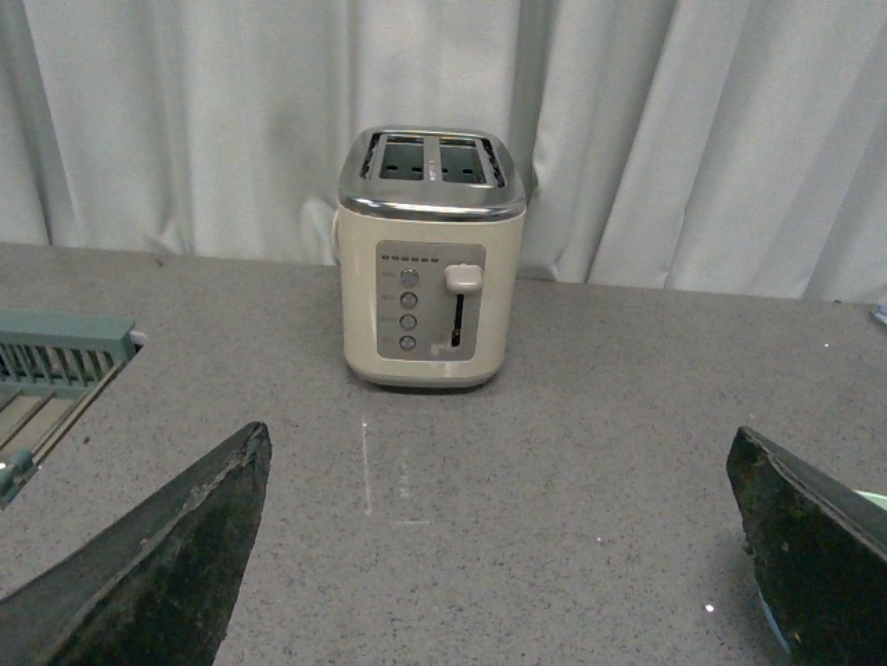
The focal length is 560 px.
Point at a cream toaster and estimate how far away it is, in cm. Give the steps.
Location: (408, 329)
Endpoints: (337, 248), (516, 266)
Apparent span = √((516 - 337)² + (266 - 248)²) = 180 px
Actual span ≈ 14.5 cm
Distance = focal length · actual span / apparent span = 560 · 14.5 / 180 = 45.1 cm
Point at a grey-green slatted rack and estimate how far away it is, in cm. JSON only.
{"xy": [60, 357], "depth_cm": 58.1}
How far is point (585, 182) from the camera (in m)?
0.654
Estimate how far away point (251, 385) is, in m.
0.512
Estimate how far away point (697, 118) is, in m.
0.593
